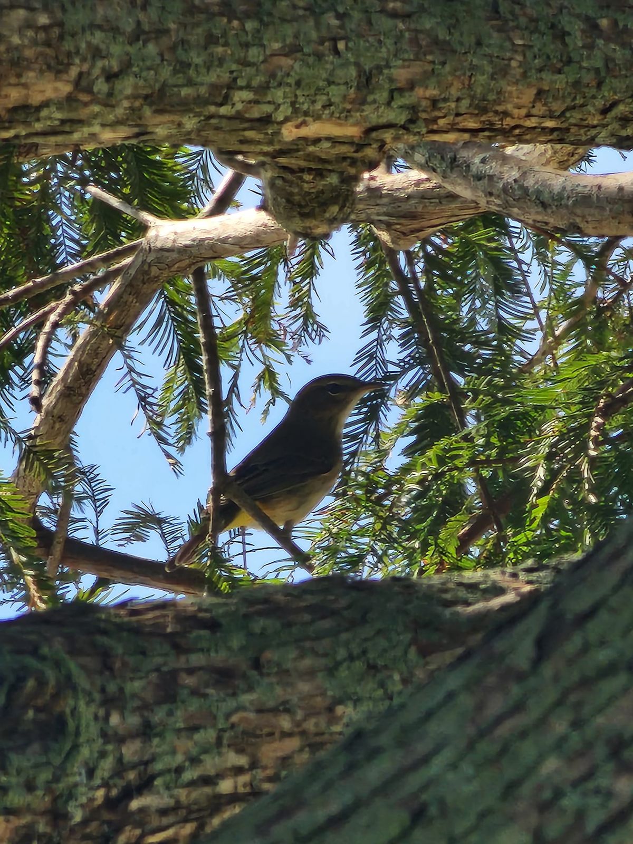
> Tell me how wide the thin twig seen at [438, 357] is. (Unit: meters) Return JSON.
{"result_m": 0.006}
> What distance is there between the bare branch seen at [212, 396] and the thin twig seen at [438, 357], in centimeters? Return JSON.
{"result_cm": 10.4}
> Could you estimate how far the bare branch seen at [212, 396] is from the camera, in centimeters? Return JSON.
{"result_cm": 65.5}
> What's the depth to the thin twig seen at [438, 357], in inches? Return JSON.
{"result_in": 26.6}
